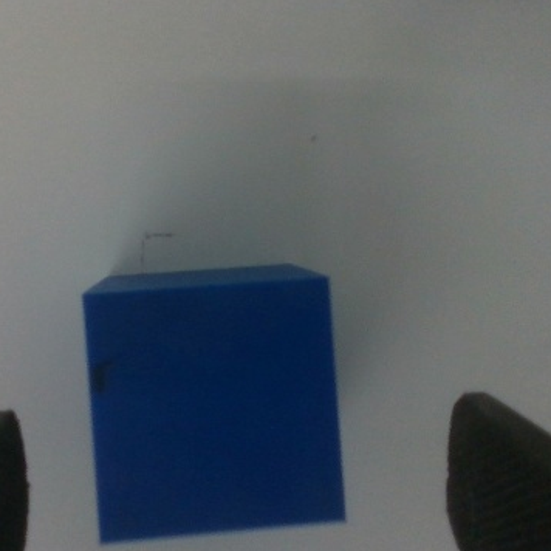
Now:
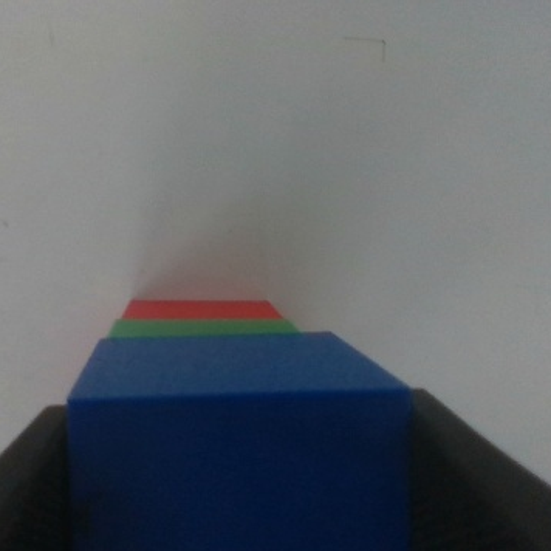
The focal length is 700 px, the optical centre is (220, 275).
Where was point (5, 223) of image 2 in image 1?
out of view
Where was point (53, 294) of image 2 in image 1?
out of view
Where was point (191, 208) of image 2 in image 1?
out of view
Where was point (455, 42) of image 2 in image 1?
out of view
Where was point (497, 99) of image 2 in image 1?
out of view
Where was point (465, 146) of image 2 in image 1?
out of view
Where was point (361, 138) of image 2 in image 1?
out of view
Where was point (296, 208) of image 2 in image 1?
out of view
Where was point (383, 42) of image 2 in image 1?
out of view
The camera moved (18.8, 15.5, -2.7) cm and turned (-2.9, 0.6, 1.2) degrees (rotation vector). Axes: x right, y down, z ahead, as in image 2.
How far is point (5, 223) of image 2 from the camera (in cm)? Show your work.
Match in image 1: out of view, so can't triangulate
Depth ≈ 24.1 cm
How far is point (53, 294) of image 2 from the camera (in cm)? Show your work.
Match in image 1: out of view, so can't triangulate
Depth ≈ 24.4 cm
